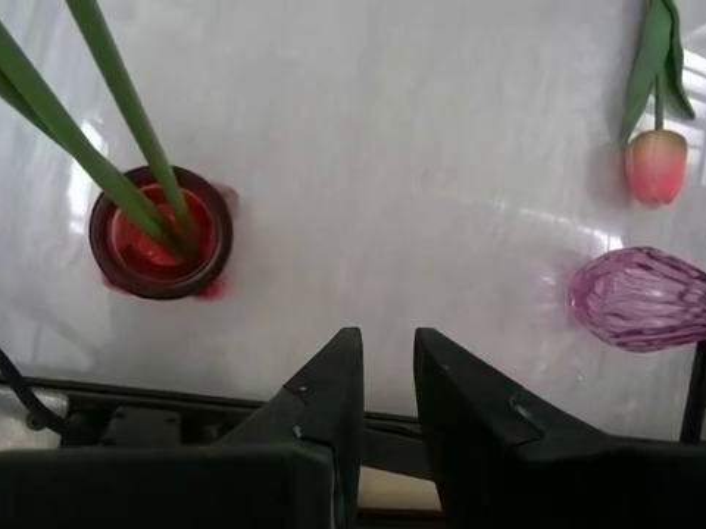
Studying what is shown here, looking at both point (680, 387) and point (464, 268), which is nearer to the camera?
point (464, 268)

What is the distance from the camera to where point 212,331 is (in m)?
0.23

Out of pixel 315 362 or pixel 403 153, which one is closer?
pixel 315 362

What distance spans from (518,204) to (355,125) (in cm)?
11.2

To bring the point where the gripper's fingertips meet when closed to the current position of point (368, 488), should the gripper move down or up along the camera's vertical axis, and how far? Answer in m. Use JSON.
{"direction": "down", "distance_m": 0.094}

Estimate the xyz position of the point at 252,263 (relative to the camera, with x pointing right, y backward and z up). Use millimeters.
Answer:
(-51, -241, 0)

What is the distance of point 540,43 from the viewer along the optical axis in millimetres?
291

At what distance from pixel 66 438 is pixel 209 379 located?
6.7 centimetres

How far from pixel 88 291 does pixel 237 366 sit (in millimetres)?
78

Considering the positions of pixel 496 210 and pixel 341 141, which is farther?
pixel 496 210

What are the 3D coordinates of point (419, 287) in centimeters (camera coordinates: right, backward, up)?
(3.8, -27.2, -1.3)

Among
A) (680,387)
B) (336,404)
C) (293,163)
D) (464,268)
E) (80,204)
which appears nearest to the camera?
(336,404)

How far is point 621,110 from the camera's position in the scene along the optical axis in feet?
1.03

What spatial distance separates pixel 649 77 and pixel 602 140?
0.05 meters

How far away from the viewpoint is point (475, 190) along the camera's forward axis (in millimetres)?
281

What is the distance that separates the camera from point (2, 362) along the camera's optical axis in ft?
0.59

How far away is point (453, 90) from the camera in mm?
273

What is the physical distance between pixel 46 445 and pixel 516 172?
0.27m

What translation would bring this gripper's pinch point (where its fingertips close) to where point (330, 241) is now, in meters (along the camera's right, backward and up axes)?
(-0.020, -0.144, 0.032)

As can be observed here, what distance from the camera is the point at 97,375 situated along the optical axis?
219 millimetres

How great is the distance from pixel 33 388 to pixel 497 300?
24.3cm

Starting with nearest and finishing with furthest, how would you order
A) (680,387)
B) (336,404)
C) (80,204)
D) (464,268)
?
1. (336,404)
2. (80,204)
3. (464,268)
4. (680,387)

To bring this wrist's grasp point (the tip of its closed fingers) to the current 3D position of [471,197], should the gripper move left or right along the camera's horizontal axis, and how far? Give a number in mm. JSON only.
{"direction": "right", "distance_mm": 61}

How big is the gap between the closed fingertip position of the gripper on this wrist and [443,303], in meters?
0.17

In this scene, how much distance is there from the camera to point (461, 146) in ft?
0.91

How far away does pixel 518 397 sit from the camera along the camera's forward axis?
0.07 m

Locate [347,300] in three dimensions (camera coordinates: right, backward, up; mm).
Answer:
(-3, -258, -20)
